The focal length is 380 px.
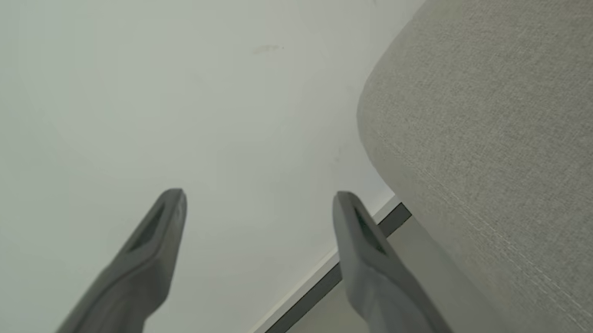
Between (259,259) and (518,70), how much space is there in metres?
0.602

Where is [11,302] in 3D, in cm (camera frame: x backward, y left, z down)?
(-69.8, 58.9, 28.1)

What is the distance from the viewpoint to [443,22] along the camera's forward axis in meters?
0.382

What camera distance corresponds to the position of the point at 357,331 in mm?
712

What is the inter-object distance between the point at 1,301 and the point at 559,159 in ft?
3.056

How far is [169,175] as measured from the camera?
648 mm

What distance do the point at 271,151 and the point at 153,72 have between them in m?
0.236

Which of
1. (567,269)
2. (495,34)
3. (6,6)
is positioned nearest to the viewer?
(567,269)

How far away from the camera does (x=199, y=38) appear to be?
1.852 feet

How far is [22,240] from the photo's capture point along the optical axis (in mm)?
646

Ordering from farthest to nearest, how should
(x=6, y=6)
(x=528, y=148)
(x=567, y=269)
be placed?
(x=6, y=6)
(x=528, y=148)
(x=567, y=269)

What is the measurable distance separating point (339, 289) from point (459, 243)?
22.09 inches

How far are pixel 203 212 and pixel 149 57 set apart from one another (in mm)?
293

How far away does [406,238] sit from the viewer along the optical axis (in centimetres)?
75.3

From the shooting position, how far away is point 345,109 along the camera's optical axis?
2.162 feet

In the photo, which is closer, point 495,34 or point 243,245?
point 495,34

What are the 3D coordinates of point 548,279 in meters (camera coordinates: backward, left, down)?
(-0.213, -0.137, 0.062)

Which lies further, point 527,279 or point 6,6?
point 6,6

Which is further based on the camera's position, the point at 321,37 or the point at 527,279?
the point at 321,37

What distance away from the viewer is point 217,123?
625 millimetres

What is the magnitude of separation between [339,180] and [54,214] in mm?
530

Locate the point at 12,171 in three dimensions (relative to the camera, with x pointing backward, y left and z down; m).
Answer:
(-0.588, 0.486, 0.007)

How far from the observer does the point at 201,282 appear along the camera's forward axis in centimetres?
76.3
